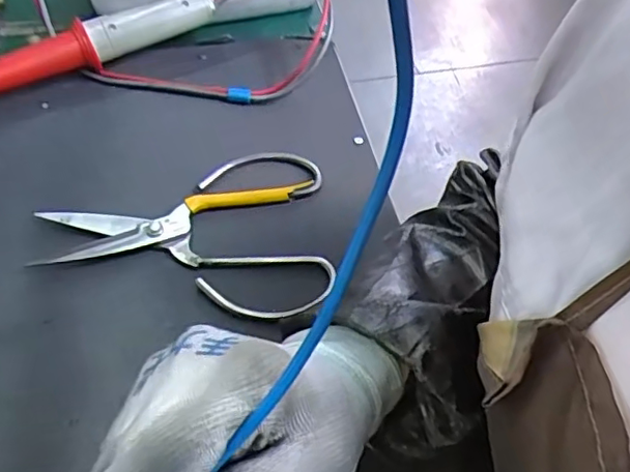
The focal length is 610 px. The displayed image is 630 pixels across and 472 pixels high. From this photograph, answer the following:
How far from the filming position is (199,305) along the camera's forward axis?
15.72 inches

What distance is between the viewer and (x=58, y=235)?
42.3 cm

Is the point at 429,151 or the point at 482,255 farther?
the point at 429,151

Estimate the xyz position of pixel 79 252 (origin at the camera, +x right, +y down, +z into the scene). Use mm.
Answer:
(-155, 11, 413)

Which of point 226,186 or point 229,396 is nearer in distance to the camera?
point 229,396

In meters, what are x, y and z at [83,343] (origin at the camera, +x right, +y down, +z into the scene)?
(-0.140, 0.065, 0.379)

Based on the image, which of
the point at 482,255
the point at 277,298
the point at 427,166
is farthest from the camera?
the point at 427,166

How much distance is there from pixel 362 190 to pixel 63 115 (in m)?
0.259

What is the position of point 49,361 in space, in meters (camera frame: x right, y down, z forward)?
(-0.156, 0.074, 0.371)

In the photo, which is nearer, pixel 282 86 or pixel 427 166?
pixel 282 86

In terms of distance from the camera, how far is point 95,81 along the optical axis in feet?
1.738

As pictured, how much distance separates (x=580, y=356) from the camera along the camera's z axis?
0.615ft

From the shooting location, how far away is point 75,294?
15.59 inches

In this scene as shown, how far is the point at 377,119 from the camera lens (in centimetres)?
168.8

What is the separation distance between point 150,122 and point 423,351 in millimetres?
355

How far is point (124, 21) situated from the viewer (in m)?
0.520

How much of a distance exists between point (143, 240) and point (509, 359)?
27.4cm

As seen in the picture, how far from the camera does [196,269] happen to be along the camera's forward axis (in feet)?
1.354

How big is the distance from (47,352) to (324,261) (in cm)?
17.8

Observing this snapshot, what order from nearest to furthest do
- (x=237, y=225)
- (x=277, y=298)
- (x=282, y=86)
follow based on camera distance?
1. (x=277, y=298)
2. (x=237, y=225)
3. (x=282, y=86)

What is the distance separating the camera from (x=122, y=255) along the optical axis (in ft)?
1.362

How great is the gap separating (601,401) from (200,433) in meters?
0.119

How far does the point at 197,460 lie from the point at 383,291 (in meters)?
0.133
